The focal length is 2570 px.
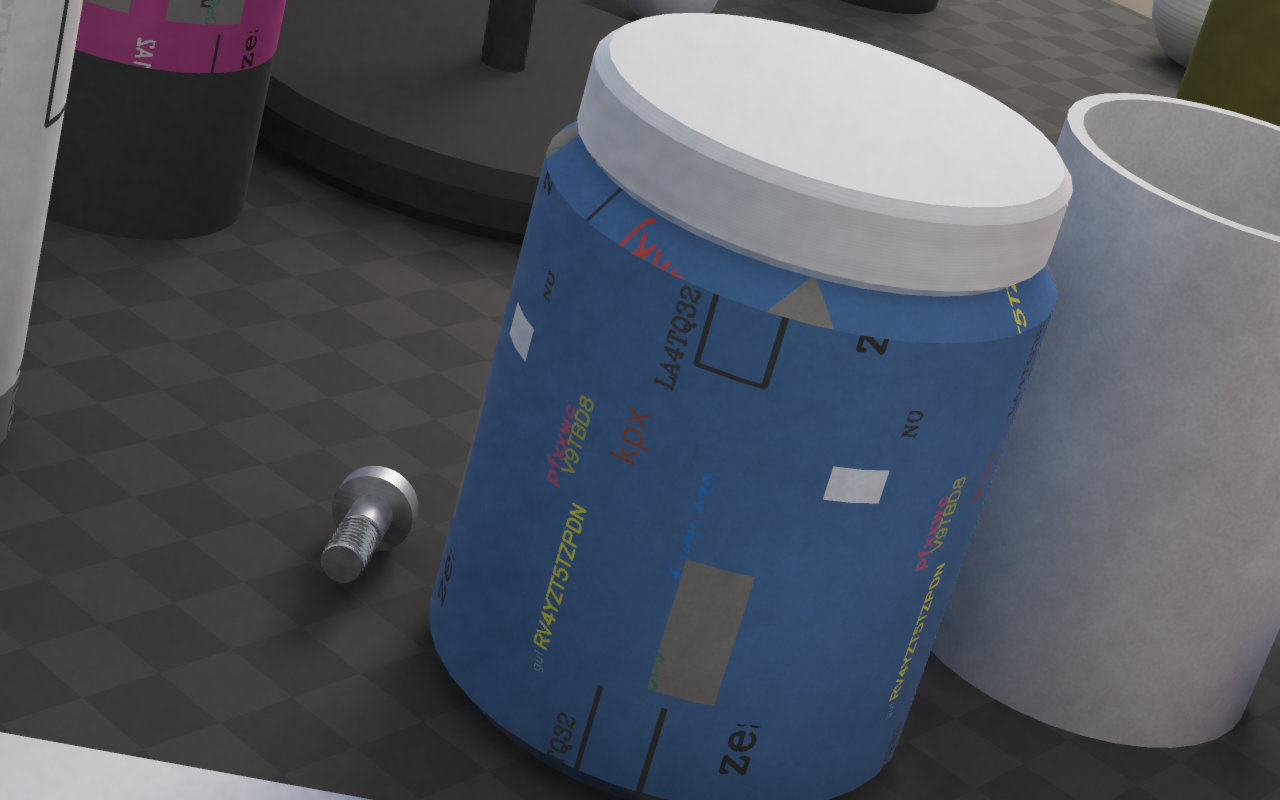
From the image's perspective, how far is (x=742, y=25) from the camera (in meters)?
0.43

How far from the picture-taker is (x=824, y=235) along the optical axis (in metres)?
0.38

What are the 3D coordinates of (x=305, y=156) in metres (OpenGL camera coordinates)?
(-0.080, 0.058, -0.615)

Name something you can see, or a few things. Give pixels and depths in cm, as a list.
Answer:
- jar [744, 409]: 38.4 cm

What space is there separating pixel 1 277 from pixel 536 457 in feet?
0.34

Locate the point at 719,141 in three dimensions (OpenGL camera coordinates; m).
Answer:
(0.012, 0.038, -0.378)

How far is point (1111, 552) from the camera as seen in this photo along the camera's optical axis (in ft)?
1.52

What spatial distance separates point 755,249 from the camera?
378 millimetres

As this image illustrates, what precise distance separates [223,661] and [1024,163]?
0.15 m

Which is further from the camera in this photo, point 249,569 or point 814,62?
point 249,569

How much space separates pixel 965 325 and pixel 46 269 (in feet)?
0.76

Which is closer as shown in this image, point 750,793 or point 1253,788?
point 750,793

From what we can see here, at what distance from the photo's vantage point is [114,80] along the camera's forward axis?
1.796 feet

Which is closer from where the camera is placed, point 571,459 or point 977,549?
point 571,459

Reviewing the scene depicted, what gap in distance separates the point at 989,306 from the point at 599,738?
0.09m

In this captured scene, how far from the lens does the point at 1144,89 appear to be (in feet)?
2.88

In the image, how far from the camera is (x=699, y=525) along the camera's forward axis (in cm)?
39.3

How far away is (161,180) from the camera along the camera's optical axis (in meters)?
0.56
